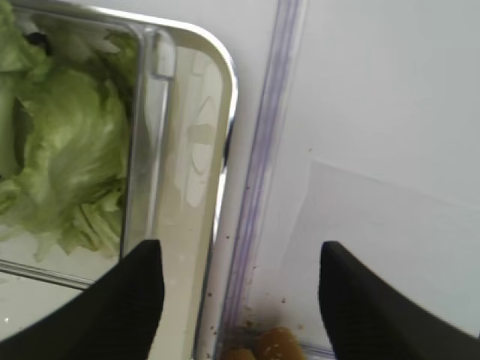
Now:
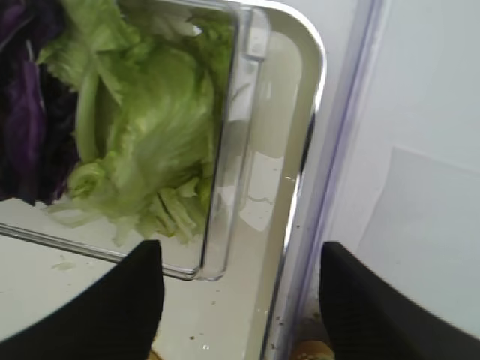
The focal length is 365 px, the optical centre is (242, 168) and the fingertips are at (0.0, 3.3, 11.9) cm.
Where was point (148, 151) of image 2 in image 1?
[58, 168]
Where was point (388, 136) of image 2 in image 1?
[307, 150]
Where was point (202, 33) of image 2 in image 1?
[120, 50]
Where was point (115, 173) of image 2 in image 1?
[33, 189]
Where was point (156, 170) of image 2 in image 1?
[66, 186]
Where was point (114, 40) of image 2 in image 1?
[19, 60]
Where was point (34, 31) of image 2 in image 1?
out of view
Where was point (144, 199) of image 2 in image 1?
[59, 214]
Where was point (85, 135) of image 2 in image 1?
[3, 151]
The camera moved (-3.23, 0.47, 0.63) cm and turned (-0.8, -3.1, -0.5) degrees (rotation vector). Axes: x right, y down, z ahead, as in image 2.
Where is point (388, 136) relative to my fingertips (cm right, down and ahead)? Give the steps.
Same point in image 1: (307, 150)
Lens distortion: small
Without the rotation = (307, 150) rotated by (0.8, 3.1, 0.5) degrees = (328, 145)
Disparity in x = 328 - 388 = -60 px
Pixels from centre = 328 - 242 = 86 px
Depth = (focal length * move right - pixels from centre * move ahead) / disparity = (365 * (-3.23) - 86 * 0.63) / (-60) = (-1178.95 - 54.18) / (-60) = -1233.13 / (-60) = 20.6 cm
Right of the camera = (x - centre x) * depth / focal length = (388 - 242) * 20.6 / 365 = 8.2 cm
Down from the camera = (y - centre y) * depth / focal length = (136 - 168) * 20.6 / 365 = -1.8 cm
Offset = (right, down, depth) - fingertips = (8.2, -1.8, 20.6) - (0.0, 3.3, 11.9) = (8.2, -5.1, 8.7) cm
Would closing now pinch that exact spot? no
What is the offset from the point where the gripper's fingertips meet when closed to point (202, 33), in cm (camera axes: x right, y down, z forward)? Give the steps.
Same point in image 1: (120, 50)
Lens distortion: small
Without the rotation = (120, 50) rotated by (0.8, 3.1, 0.5) degrees = (142, 45)
Disparity in x = 142 - 202 = -60 px
Pixels from centre = 142 - 242 = -100 px
Depth = (focal length * move right - pixels from centre * move ahead) / disparity = (365 * (-3.23) - (-100) * 0.63) / (-60) = (-1178.95 - (-63)) / (-60) = -1115.95 / (-60) = 18.6 cm
Right of the camera = (x - centre x) * depth / focal length = (202 - 242) * 18.6 / 365 = -2.0 cm
Down from the camera = (y - centre y) * depth / focal length = (33 - 168) * 18.6 / 365 = -6.9 cm
Offset = (right, down, depth) - fingertips = (-2.0, -6.9, 18.6) - (0.0, 3.3, 11.9) = (-2.0, -10.2, 6.7) cm
Would closing now pinch that exact spot? no
